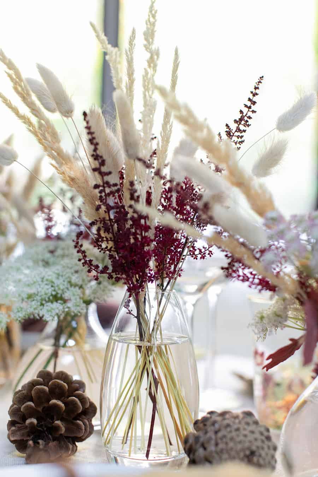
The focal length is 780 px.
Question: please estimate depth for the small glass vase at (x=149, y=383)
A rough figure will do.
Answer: 23 inches

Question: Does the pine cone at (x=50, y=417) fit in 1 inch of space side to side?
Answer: no

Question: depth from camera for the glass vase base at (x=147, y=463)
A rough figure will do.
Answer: 23 inches

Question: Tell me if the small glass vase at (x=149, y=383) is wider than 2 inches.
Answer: yes

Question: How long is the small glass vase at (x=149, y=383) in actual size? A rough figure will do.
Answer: 5 inches

